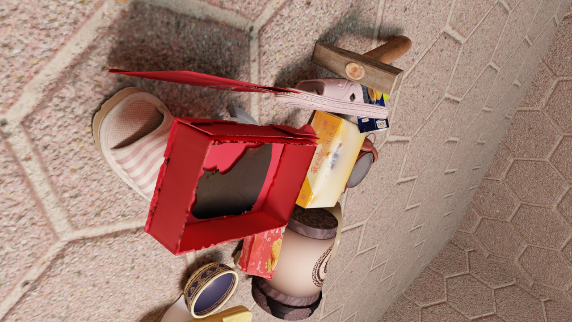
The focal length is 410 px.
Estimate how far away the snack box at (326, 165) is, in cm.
87.2
